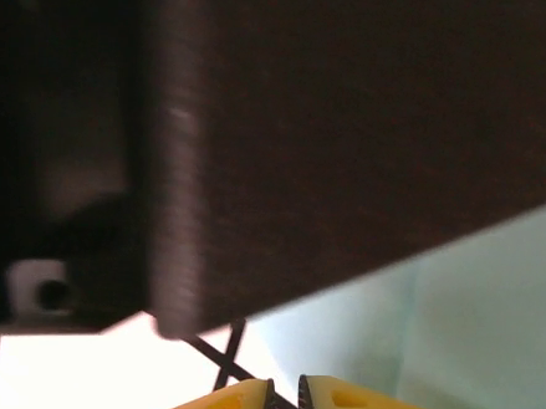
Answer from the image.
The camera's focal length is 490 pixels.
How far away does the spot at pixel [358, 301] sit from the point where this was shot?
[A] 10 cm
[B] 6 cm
A

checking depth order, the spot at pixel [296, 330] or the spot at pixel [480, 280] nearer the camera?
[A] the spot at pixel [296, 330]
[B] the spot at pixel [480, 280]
B

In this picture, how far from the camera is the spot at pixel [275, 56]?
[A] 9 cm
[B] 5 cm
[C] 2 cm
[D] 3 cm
D

